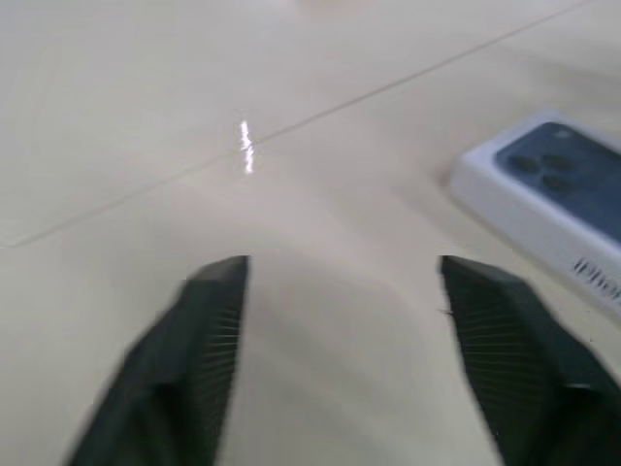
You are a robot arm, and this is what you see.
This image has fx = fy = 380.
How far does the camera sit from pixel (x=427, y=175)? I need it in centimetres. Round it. The depth is 22 cm.
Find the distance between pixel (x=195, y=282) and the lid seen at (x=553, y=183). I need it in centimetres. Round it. It's about 19 cm.
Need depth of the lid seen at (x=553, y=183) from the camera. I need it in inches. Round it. It's about 7 in away.
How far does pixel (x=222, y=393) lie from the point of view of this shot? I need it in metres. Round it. Looks like 0.07 m.
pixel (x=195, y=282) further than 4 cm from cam Yes.
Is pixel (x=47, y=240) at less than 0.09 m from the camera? No.
